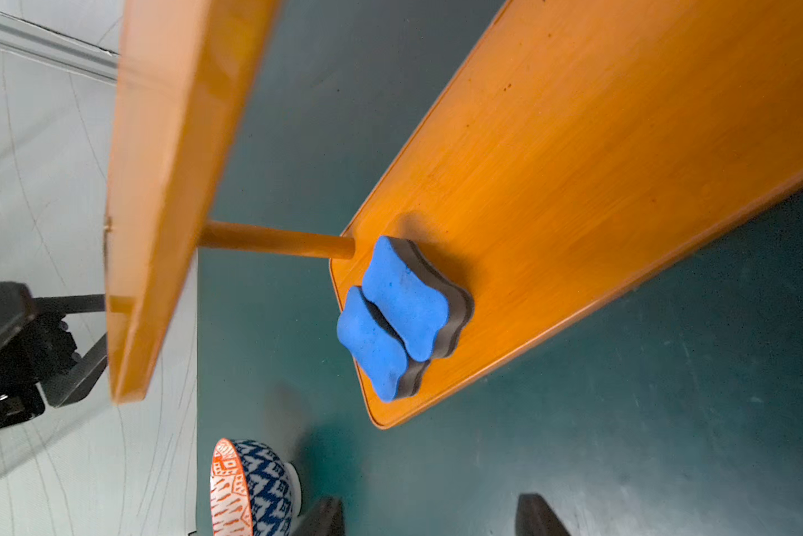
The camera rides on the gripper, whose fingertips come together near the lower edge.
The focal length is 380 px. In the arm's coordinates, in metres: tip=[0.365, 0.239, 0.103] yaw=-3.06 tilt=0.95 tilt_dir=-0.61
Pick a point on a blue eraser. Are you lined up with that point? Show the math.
Blue eraser: pixel (365, 332)
Going straight down, the gripper lands at: (589, 456)
Offset right in the picture ≈ -0.112 m
Offset up in the picture ≈ 0.049 m
Picture right, in the arm's axes = (cos(yaw), sin(yaw)) = (cos(-3.06), sin(-3.06)) = (-0.997, -0.082)
Picture up, in the arm's axes = (-sin(yaw), cos(yaw)) = (0.082, -0.997)
Move = offset right × picture right + offset up × picture up = -0.112 × (-0.997, -0.082) + 0.049 × (0.082, -0.997) = (0.116, -0.040) m
Target = tip + move = (0.365, 0.239) + (0.116, -0.040) = (0.481, 0.199) m
Distance to move = √(0.116² + (-0.040)²) = 0.123 m
Lined up (within 0.02 m)? 0.123 ≥ 0.02, so no
